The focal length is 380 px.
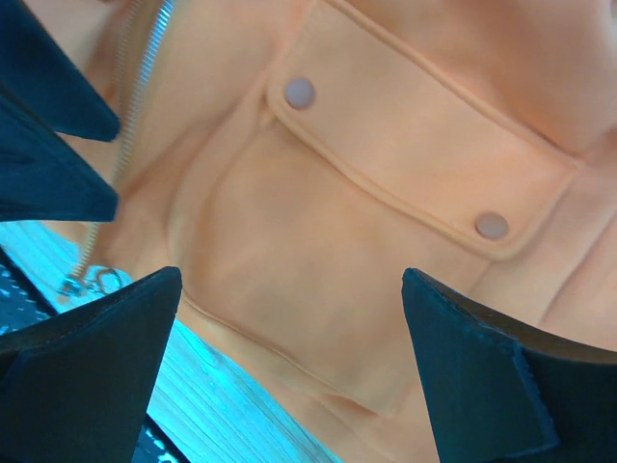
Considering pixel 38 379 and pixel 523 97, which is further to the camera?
pixel 523 97

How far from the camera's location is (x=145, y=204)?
0.20 meters

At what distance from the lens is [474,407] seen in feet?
0.29

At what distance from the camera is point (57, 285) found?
0.24m

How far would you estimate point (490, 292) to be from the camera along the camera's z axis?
20.6cm

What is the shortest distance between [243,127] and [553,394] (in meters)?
0.18

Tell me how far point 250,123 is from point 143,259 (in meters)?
0.10

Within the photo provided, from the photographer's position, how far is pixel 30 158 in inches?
4.78

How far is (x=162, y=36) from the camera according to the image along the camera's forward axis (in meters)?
0.18

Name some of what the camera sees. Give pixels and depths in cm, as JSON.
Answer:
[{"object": "snap-flap patch pocket", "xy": [404, 193], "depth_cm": 20.3}, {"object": "zipper strip", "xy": [126, 142], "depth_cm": 19.8}]

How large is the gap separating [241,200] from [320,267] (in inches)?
2.16

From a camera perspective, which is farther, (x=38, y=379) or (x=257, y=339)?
(x=257, y=339)

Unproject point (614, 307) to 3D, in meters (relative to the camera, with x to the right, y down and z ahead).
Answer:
(0.175, 0.044, 0.210)

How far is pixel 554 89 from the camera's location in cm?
18.4

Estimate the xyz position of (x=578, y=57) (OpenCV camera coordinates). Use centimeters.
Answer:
(12.6, -8.0, 17.2)

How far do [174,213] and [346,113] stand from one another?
0.10 m

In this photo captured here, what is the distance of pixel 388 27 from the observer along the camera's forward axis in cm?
19.3

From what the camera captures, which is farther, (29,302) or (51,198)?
(29,302)
